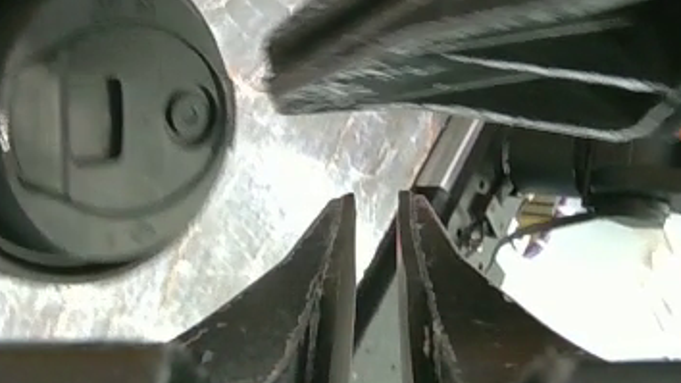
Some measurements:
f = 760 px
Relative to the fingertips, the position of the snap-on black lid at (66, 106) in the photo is higher.
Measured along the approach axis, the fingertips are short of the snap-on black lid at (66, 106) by 34 mm.
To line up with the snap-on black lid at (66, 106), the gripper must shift left.
